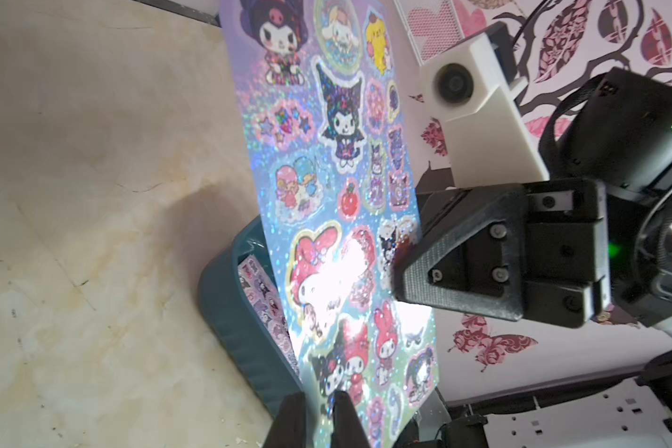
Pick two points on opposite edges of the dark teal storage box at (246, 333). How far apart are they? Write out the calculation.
True size ≈ 15.2 cm
Edges: (226, 248), (263, 402)
Size in the image = √((263 − 226)² + (402 − 248)²) = 158 px
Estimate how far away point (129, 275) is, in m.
0.256
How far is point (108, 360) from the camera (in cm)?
22.1
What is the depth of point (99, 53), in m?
0.321
